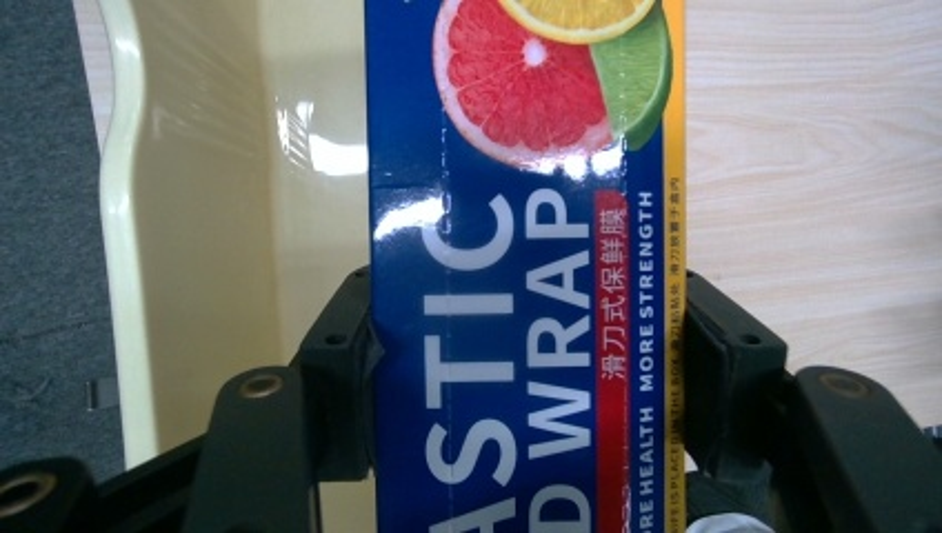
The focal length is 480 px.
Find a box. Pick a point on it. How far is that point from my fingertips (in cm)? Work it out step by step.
Where the fingertips would meet: at (512, 298), depth ≈ 11.4 cm
Box: at (525, 98), depth ≈ 8.1 cm
Forward = object depth - fingertip depth = 8.1 - 11.4 = -3.3 cm
Right of the fingertips ≈ 0.0 cm
Down from the fingertips ≈ -3.6 cm
Straight-line distance = √(forward² + right² + down²) = √((-3.3)² + 0.0² + (-3.6)²) = 4.9 cm
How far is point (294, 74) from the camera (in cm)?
29.9
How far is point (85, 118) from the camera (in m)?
0.905
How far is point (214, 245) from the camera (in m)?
0.215
